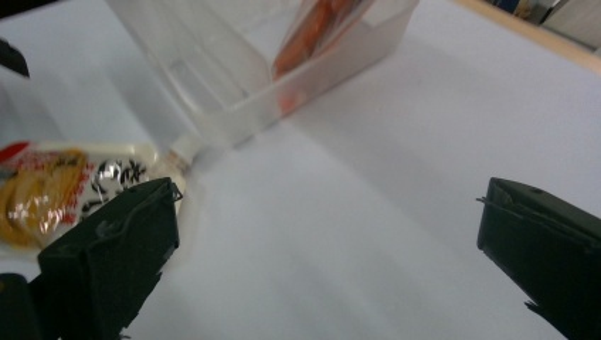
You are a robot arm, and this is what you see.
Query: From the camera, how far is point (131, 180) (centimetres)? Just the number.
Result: 21.8
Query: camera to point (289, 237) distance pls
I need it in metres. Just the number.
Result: 0.207
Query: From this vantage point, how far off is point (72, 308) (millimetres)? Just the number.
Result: 56
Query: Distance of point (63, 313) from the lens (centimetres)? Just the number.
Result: 5.6
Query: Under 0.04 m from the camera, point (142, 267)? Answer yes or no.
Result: No
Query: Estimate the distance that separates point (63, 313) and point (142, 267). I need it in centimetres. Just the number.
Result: 1.7
